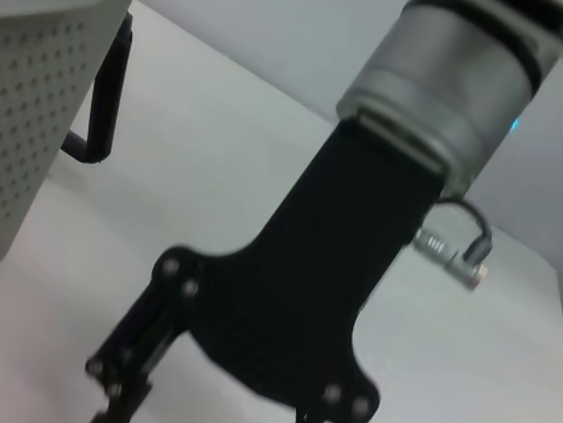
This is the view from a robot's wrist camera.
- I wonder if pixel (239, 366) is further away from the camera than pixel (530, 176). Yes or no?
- No.
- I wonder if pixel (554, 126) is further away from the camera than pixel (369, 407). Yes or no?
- Yes.
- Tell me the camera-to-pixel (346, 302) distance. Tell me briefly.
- About 26.0 centimetres.
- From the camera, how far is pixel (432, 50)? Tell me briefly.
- Roughly 26.3 centimetres from the viewpoint.
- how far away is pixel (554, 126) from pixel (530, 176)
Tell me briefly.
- Around 5.9 centimetres, point to point.
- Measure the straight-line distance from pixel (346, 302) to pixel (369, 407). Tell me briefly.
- approx 3.5 centimetres
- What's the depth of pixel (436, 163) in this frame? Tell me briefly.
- Around 26.3 centimetres.
